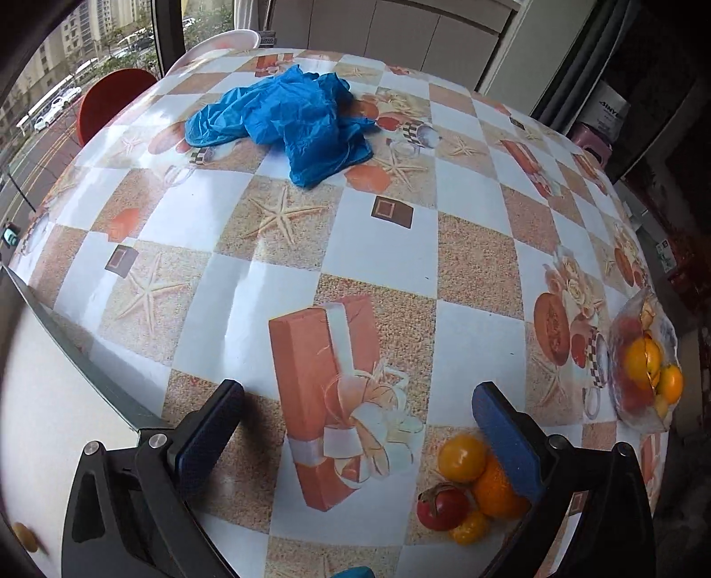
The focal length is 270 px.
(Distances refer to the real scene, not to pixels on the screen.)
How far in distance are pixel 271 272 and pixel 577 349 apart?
0.209 meters

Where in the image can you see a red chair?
(112,98)

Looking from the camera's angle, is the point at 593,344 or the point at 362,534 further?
the point at 593,344

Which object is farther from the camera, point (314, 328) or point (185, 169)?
point (185, 169)

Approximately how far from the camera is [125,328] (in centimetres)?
10.9

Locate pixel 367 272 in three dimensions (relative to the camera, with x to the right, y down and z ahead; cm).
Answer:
(0.5, -1.6, 14.3)

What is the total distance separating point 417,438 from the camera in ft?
0.377

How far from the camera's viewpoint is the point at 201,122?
0.162 m

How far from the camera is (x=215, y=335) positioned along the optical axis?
11.8 centimetres

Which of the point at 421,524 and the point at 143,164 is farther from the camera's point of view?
the point at 143,164

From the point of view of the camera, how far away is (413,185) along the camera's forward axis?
6.95 inches

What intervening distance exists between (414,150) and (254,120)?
127mm

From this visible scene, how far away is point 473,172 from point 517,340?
0.144 meters

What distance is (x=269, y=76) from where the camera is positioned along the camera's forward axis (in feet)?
0.703

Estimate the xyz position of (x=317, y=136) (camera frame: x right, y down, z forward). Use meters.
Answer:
(-0.026, -0.106, 0.149)

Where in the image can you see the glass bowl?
(644, 420)

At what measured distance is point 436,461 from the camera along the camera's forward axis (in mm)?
111

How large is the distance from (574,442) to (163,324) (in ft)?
0.849

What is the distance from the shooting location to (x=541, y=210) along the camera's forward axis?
20.1cm
